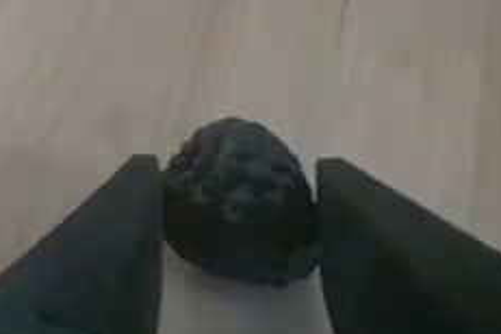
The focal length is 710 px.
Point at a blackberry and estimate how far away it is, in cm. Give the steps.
Position in the image: (239, 200)
Edges: (240, 120), (240, 280)
Apparent size = 280 - 120 = 160 px
Actual size ≈ 2.2 cm
Depth = focal length * actual size / apparent size = 710 * 2.2 / 160 = 9.8 cm
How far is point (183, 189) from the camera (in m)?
0.10
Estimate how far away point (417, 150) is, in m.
0.11
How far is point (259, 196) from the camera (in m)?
0.09
